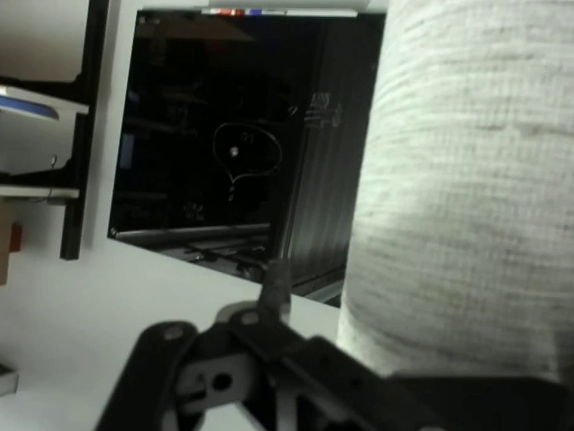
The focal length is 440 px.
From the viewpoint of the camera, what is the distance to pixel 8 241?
6.030 ft

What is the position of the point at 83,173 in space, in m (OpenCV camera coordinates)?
(-0.773, -0.161, 1.747)

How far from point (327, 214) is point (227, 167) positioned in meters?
0.40

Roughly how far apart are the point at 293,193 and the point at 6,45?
4.210 ft

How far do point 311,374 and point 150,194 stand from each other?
67.91 inches

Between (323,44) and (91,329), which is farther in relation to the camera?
(91,329)

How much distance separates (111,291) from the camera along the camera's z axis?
5.810 feet

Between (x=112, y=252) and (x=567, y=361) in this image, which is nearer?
(x=567, y=361)

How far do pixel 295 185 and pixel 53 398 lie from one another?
4.604 ft

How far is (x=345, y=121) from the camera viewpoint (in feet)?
4.62

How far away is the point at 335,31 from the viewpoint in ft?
4.59

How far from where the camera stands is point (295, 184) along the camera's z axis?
4.945 feet

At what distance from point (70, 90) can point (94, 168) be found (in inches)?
11.71

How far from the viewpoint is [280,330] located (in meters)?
0.11

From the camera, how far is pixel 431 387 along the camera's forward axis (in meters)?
0.09

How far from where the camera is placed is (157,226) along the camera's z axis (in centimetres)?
172.5

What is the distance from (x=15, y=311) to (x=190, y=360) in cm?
221.0

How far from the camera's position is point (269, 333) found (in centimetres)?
11.0

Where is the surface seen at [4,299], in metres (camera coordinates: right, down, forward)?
(-1.204, 0.361, 1.984)

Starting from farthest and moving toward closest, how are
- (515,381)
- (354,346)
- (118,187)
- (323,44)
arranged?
1. (118,187)
2. (323,44)
3. (354,346)
4. (515,381)

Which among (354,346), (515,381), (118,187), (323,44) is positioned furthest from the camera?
(118,187)

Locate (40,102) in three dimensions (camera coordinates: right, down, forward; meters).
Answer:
(-0.865, -0.400, 1.627)
